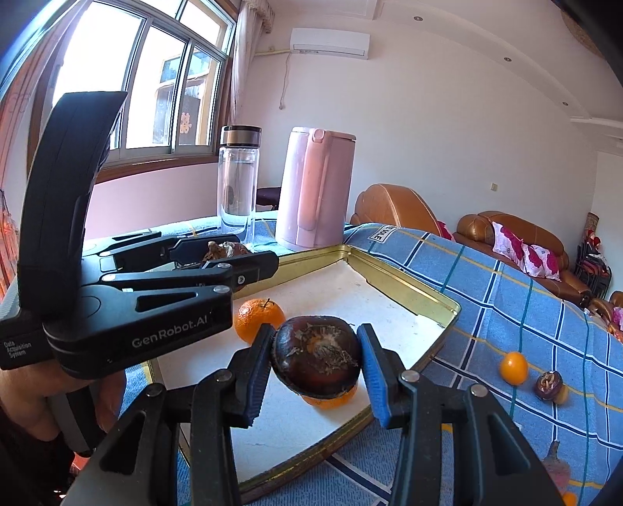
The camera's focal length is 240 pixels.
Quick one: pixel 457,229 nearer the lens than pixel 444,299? Nope.
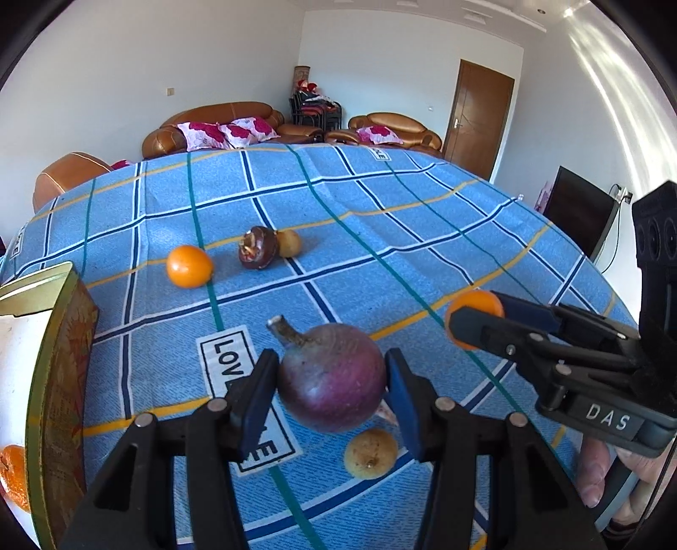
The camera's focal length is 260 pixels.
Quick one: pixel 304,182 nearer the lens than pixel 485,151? Yep.
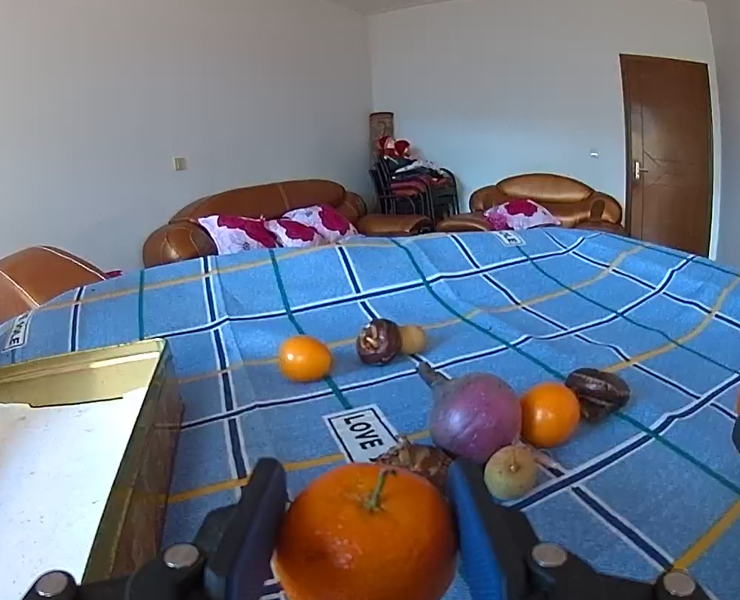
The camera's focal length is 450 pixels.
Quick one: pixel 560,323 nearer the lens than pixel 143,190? Yep.
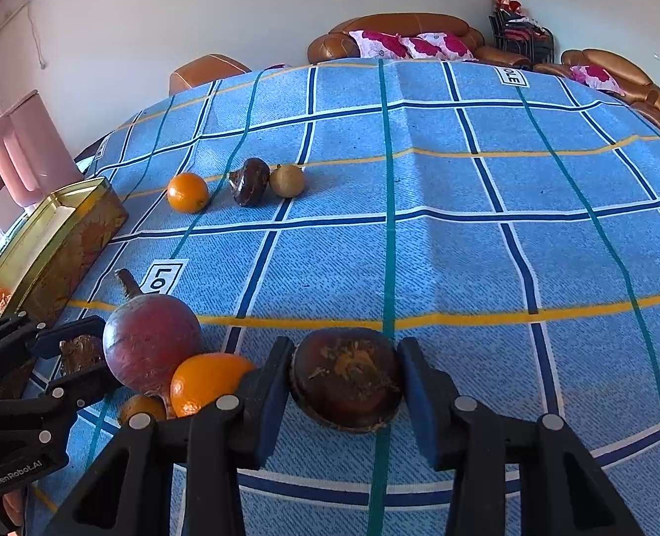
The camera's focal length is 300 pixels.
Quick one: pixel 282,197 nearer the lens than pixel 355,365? Nope.
